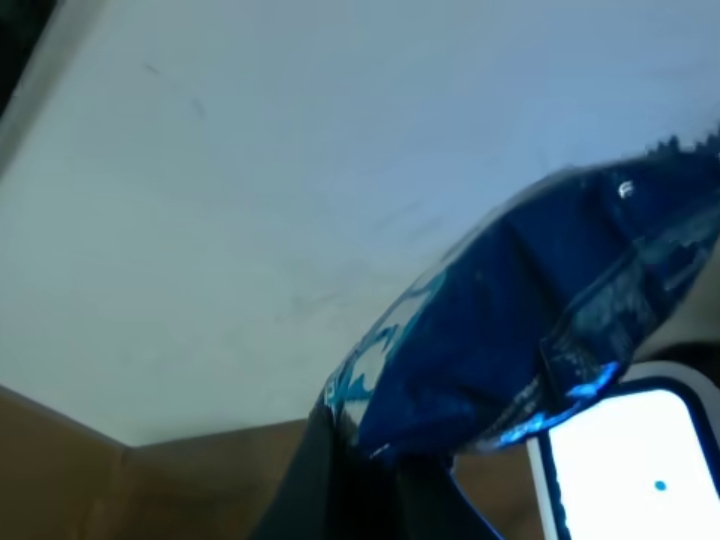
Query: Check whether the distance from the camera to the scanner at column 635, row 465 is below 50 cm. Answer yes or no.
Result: yes
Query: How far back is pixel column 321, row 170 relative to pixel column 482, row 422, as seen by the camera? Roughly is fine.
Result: 18 cm
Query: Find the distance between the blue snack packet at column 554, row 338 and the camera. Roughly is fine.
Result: 8 cm
